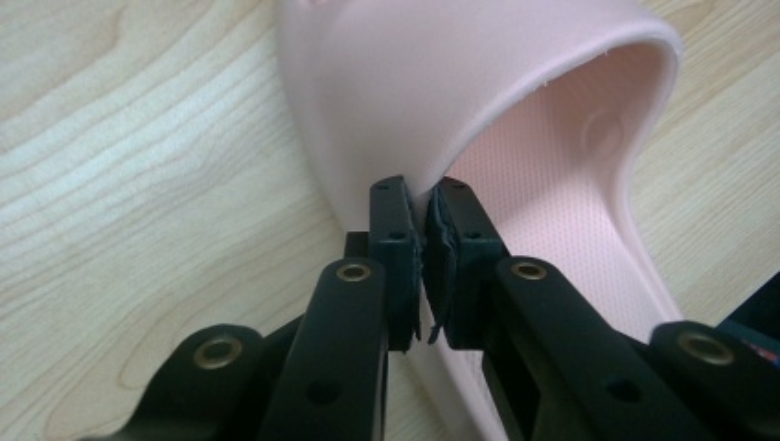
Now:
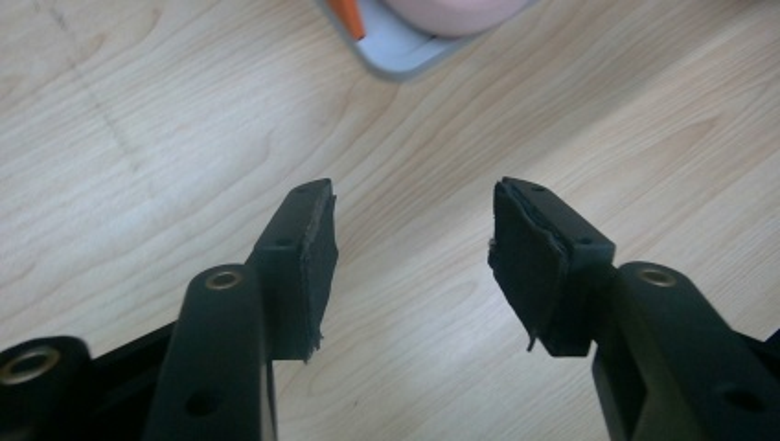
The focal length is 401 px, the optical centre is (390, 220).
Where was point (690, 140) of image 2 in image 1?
[684, 26]
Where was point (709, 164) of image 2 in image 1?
[707, 57]
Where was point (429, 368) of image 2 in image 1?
hidden
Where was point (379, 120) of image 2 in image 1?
out of view
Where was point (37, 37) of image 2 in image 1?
out of view
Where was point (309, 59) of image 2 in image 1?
out of view
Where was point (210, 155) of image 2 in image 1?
[34, 40]
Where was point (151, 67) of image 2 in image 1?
out of view
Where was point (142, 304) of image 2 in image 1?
out of view
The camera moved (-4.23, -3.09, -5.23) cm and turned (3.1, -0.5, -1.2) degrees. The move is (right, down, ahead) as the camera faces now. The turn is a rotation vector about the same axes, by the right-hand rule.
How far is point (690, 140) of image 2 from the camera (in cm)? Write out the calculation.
Match in image 1: (684, 26)
Lens distortion: small
With the camera's turn undone = (684, 26) rotated by (-3.1, 0.5, 1.2) degrees = (686, 57)
Shift in y = 57 - 140 = -83 px
Pixels from centre = 57 - 220 = -163 px
Depth = (focal length · move down - pixels from centre · move ahead) / shift = (401 · (-3.09) - (-163) · (-5.23)) / (-83) = (-1239.09 - 852.49) / (-83) = -2091.58 / (-83) = 25.2 cm
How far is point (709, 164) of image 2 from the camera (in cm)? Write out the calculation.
Match in image 1: (707, 57)
Lens distortion: small
With the camera's turn undone = (707, 57) rotated by (-3.1, 0.5, 1.2) degrees = (709, 87)
Shift in y = 87 - 164 = -77 px
Pixels from centre = 87 - 220 = -133 px
Depth = (focal length · move down - pixels from centre · move ahead) / shift = (401 · (-3.09) - (-133) · (-5.23)) / (-77) = (-1239.09 - 695.59) / (-77) = -1934.68 / (-77) = 25.1 cm
